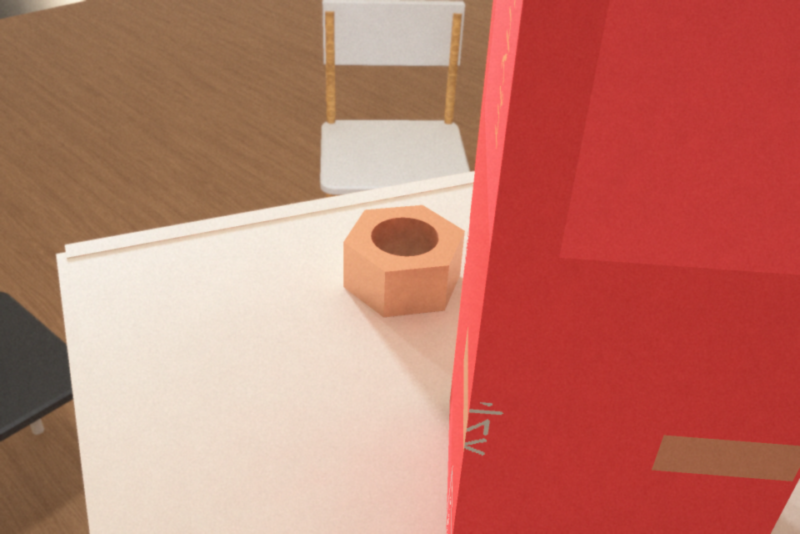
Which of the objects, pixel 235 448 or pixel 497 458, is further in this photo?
pixel 235 448

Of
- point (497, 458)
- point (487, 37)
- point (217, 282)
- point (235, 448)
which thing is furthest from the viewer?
point (487, 37)

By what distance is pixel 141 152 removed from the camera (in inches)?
129.95

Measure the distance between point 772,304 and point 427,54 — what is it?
95.36 inches

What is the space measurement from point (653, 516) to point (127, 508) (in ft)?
0.442

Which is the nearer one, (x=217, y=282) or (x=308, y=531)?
(x=308, y=531)

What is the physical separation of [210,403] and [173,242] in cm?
8.9

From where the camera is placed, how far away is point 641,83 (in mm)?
115

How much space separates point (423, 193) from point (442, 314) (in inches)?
3.20

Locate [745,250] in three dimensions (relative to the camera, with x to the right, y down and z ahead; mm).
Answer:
(56, -3, 131)

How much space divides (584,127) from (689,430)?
7.0cm

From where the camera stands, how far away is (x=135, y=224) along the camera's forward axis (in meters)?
2.888

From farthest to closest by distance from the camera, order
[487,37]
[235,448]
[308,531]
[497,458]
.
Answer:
[487,37] > [235,448] > [308,531] > [497,458]

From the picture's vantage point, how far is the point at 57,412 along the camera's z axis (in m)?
2.166

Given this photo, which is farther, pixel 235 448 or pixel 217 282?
pixel 217 282

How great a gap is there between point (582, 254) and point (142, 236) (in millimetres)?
223

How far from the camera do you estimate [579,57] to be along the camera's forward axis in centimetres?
11.3

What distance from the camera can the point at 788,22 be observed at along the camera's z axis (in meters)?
0.108

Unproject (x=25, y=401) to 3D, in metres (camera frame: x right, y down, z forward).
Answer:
(-0.737, 0.265, 1.581)

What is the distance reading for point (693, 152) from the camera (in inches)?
4.75

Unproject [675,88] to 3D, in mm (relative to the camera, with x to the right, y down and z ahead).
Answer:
(39, -26, 115)

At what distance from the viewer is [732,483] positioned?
0.165 meters

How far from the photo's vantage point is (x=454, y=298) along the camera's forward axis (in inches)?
11.48
